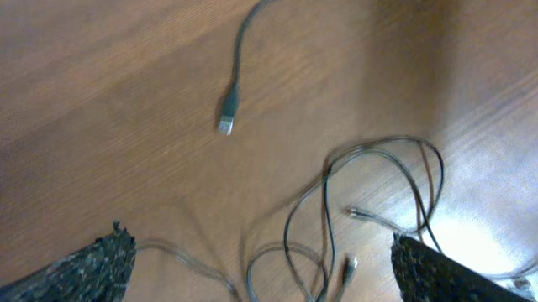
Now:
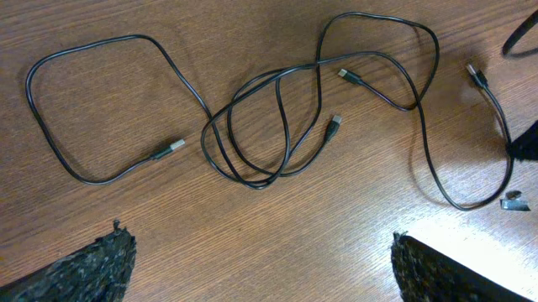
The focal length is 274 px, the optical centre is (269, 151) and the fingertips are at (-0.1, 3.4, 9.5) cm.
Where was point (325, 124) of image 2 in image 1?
[342, 268]
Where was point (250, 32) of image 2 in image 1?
[256, 189]
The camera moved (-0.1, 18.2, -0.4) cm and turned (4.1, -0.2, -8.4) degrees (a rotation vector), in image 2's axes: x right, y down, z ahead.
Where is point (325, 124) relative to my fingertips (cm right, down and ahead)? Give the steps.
Same point in image 1: (342, 268)
Lens distortion: small
With the camera's turn undone = (342, 268) rotated by (-4.1, 0.2, 8.4) degrees = (326, 302)
Parallax in y = 302 - 124 = 178 px
Pixels from centre = 302 - 151 = 151 px
Depth = (focal length * move down - pixels from centre * move ahead) / parallax = (274 * 18.2 - 151 * (-0.4)) / 178 = (4986.8 - (-60.4)) / 178 = 5047.2 / 178 = 28.4 cm
Right of the camera = (x - centre x) * depth / focal length = (325 - 269) * 28.4 / 274 = 5.8 cm
Down from the camera = (y - centre y) * depth / focal length = (124 - 151) * 28.4 / 274 = -2.8 cm
Offset = (right, down, depth) - fingertips = (5.8, -2.8, 28.4) - (-0.1, 3.4, 9.5) = (5.9, -6.2, 18.9) cm
Would closing now pinch that exact spot? no
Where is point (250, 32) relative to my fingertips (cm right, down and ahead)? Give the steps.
Same point in image 1: (256, 189)
Lens distortion: small
With the camera's turn undone = (256, 189) rotated by (-4.1, 0.2, 8.4) degrees = (250, 207)
Parallax in y = 207 - 32 = 175 px
Pixels from centre = 207 - 151 = 56 px
Depth = (focal length * move down - pixels from centre * move ahead) / parallax = (274 * 18.2 - 56 * (-0.4)) / 175 = (4986.8 - (-22.4)) / 175 = 5009.2 / 175 = 28.6 cm
Right of the camera: about -2.0 cm
Down from the camera: about -12.6 cm
Offset = (right, down, depth) - fingertips = (-2.0, -12.6, 28.6) - (-0.1, 3.4, 9.5) = (-1.9, -16.0, 19.1) cm
Would closing now pinch that exact spot? no
